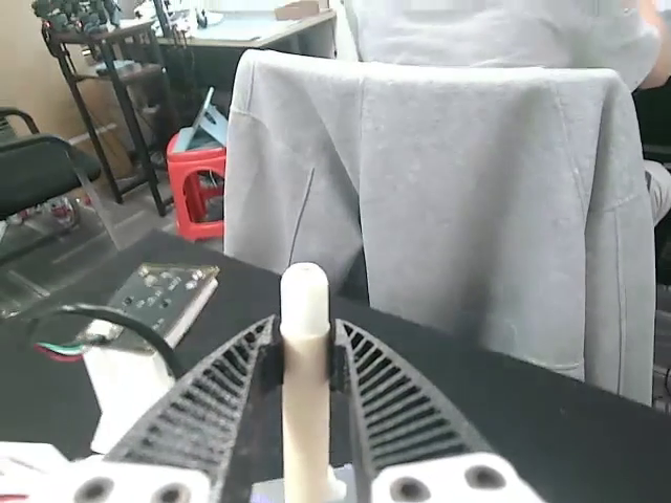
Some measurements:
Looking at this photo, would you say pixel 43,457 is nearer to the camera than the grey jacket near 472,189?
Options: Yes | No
Yes
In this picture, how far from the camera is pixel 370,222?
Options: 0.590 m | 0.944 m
0.590 m
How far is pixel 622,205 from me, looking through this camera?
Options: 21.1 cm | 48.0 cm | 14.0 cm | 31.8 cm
48.0 cm
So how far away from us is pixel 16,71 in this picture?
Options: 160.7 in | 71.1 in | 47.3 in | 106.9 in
71.1 in
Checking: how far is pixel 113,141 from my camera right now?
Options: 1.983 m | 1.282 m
1.983 m
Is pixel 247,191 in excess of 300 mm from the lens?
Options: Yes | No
Yes
